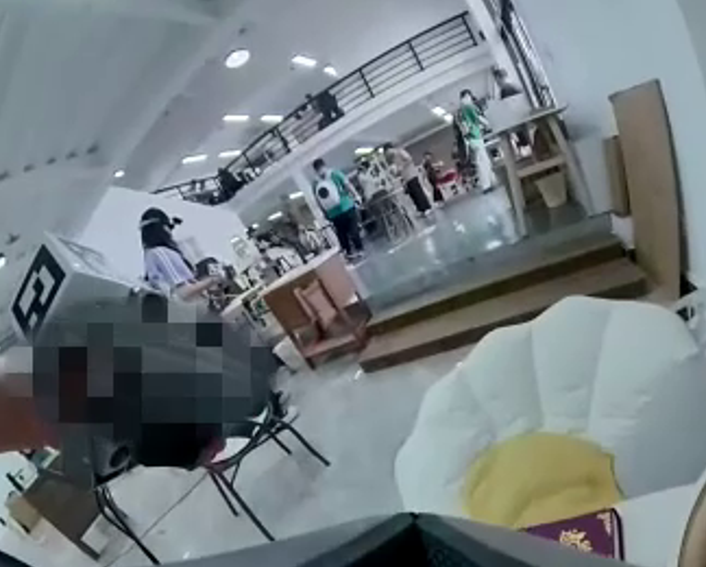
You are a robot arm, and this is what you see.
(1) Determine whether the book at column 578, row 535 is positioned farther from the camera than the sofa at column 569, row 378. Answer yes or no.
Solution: No
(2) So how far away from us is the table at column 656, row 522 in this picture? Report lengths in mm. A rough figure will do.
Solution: Roughly 317 millimetres
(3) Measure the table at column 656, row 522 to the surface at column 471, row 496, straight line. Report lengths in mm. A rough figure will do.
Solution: Roughly 468 millimetres
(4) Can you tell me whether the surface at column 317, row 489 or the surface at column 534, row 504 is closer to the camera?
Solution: The surface at column 534, row 504
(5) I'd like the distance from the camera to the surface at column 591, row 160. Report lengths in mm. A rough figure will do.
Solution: Roughly 1869 millimetres
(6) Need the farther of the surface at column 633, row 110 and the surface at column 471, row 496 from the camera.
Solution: The surface at column 633, row 110
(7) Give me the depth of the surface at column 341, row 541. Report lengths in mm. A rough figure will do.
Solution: Roughly 76 millimetres
